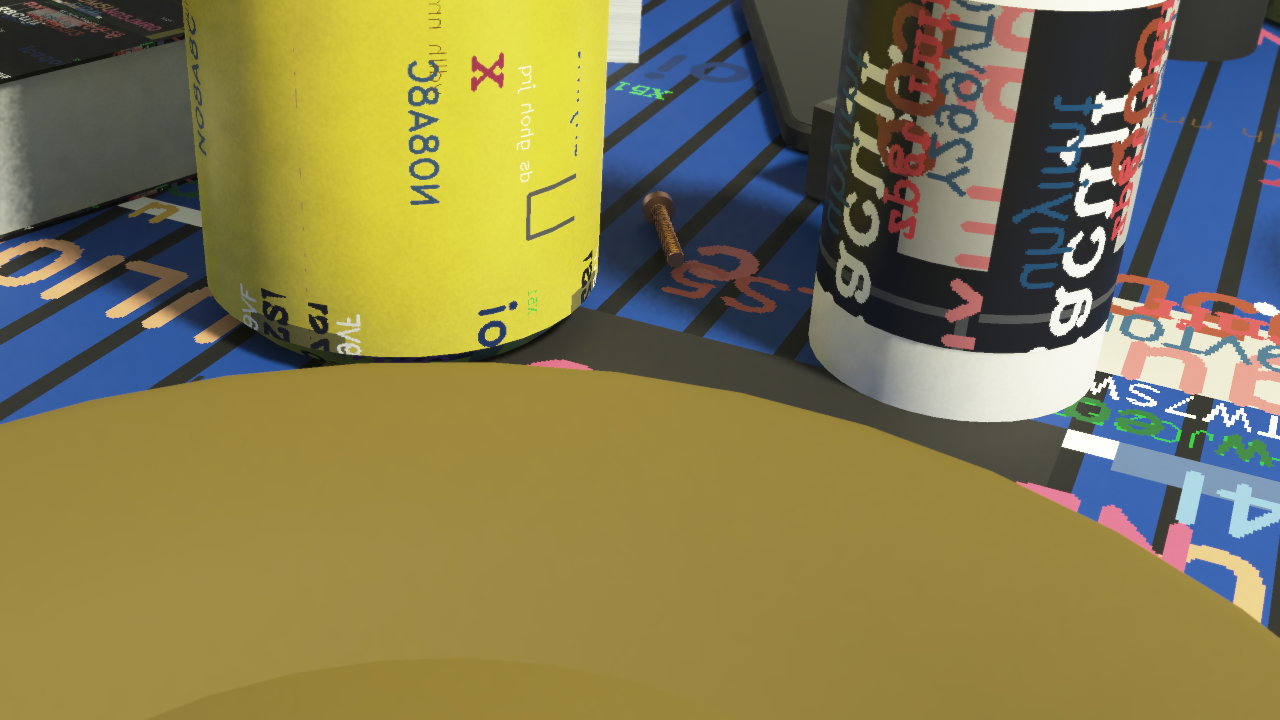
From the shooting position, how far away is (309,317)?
29.4 centimetres

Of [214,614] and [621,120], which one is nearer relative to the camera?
[214,614]

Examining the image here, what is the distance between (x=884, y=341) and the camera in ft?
0.975

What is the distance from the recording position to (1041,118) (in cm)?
26.8

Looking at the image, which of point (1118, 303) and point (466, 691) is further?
point (1118, 303)

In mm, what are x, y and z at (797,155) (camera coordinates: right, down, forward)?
(42, -54, 413)

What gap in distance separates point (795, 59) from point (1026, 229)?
0.627 feet

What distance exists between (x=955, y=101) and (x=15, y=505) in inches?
6.48

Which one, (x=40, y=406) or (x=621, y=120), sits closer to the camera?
(x=40, y=406)

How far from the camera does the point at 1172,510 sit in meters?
0.275

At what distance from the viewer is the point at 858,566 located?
0.759 ft

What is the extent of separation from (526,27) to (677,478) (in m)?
0.086

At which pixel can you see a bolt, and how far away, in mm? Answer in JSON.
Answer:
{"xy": [662, 218], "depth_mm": 359}

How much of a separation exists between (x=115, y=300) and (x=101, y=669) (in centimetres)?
12.6

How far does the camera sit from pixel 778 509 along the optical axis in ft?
0.786

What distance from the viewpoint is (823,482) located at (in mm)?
242

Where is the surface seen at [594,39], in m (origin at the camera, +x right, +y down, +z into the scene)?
(-0.009, -0.060, 0.293)

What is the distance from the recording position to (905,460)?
9.52 inches
